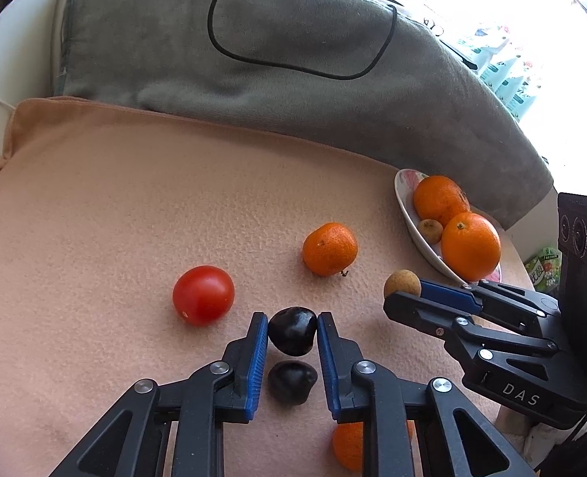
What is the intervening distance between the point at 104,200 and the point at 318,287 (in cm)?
16.5

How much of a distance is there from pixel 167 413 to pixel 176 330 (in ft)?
0.200

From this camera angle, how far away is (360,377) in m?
0.071

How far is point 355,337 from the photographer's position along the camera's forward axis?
0.493ft

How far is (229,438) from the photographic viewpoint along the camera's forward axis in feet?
0.291

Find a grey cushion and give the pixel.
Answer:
[298,64]

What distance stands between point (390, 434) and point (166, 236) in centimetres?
15.5

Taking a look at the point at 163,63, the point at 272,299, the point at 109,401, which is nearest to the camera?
the point at 109,401

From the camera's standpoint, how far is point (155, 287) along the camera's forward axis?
0.125 m

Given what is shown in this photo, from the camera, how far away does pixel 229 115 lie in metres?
0.219

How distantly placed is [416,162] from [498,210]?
0.891 feet

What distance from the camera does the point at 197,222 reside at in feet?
0.534

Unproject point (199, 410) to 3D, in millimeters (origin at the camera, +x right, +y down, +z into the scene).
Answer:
(-27, 47, 55)

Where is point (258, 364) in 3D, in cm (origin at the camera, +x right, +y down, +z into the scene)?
(-1.3, 4.7, 8.6)

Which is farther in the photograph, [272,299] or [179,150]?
[179,150]

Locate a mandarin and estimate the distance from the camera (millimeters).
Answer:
(329, 249), 152 millimeters

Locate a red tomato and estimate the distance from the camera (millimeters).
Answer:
(203, 295), 114 millimeters

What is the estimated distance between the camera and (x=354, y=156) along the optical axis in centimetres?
27.9

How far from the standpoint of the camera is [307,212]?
20.7 cm
